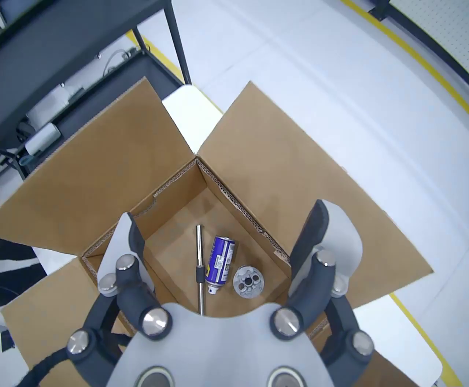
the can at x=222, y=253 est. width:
4.3 cm
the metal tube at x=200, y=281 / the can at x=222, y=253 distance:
8.3 cm
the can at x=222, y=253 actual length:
12.2 cm
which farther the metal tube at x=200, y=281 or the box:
The metal tube
